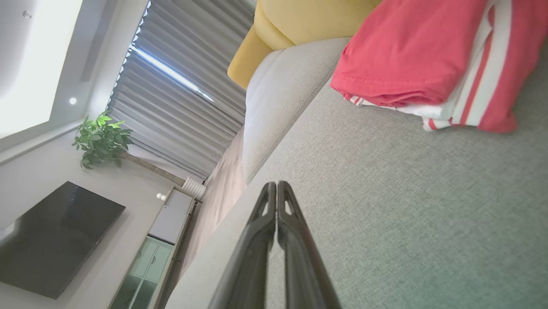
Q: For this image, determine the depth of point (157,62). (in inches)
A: I'd estimate 124.8 in.
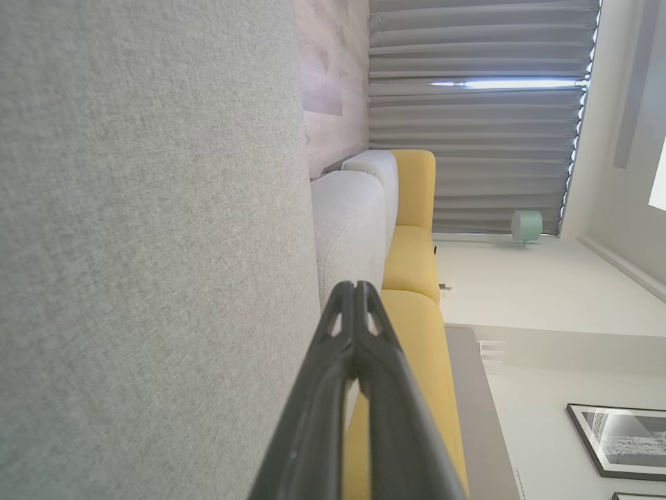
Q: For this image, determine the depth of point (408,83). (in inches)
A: I'd estimate 128.4 in.
